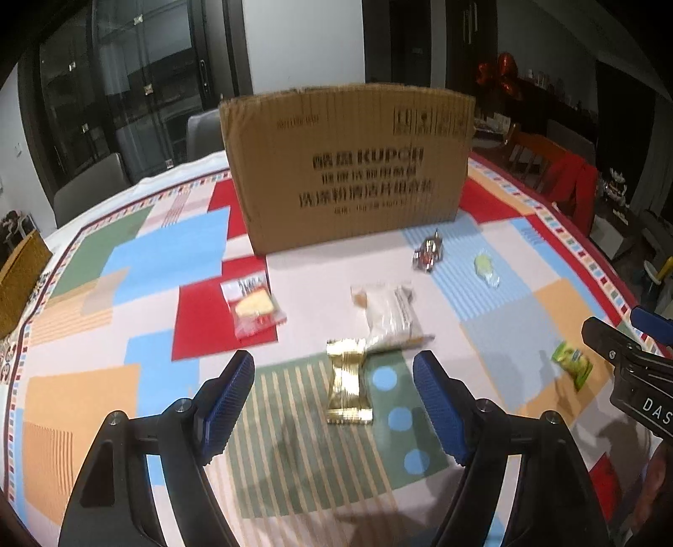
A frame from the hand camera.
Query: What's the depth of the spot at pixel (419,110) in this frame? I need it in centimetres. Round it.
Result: About 17 cm
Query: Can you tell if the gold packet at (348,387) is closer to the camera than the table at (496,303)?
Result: Yes
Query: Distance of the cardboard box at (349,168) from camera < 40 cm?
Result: Yes
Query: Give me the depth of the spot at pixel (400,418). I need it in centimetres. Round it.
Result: About 15 cm
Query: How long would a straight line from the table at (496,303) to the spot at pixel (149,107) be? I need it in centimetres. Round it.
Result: About 383 cm
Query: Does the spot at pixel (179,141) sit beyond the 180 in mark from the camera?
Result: No
